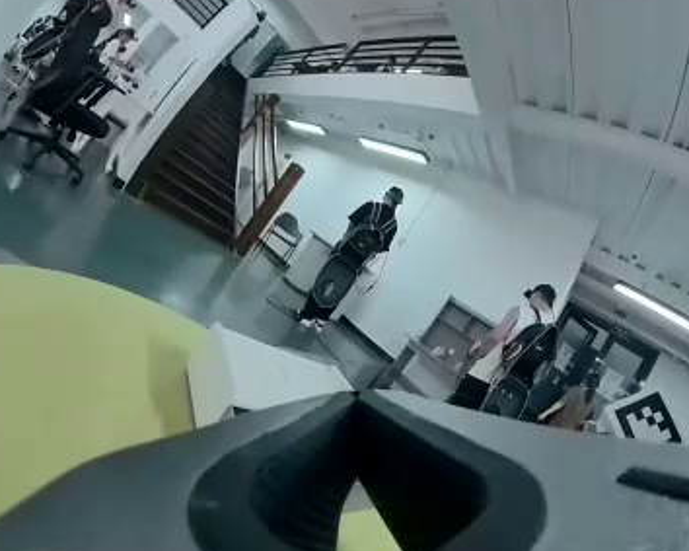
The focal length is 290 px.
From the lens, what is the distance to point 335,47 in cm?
435.7

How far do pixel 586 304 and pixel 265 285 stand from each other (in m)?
5.107

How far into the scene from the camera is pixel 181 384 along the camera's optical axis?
35.1 cm

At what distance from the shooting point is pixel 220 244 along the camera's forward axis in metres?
3.190

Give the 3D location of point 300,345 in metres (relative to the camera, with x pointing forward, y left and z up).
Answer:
(2.207, 0.331, -0.534)

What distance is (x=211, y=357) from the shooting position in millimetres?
349

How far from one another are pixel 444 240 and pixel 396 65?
2.252 m

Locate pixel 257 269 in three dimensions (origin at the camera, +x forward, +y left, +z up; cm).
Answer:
(334.2, 100.4, 6.0)

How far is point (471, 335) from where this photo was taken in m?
2.896

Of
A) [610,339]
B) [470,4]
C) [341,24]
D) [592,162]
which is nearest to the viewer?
[470,4]

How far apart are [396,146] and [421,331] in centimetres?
226.8

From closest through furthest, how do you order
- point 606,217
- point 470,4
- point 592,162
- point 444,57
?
point 470,4
point 592,162
point 606,217
point 444,57

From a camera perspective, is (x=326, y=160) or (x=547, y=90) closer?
(x=547, y=90)

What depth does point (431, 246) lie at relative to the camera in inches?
137.10

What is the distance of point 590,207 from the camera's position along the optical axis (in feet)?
8.158

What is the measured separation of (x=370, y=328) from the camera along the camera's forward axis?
3.560 metres

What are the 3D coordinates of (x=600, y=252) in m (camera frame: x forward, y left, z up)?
(3.006, -3.221, 0.229)

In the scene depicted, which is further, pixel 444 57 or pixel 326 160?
pixel 326 160

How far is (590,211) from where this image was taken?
2536 millimetres

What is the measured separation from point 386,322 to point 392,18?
22.719 feet

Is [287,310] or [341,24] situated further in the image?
[341,24]

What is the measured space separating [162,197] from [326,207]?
2.476 m

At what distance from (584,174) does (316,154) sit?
4.194m
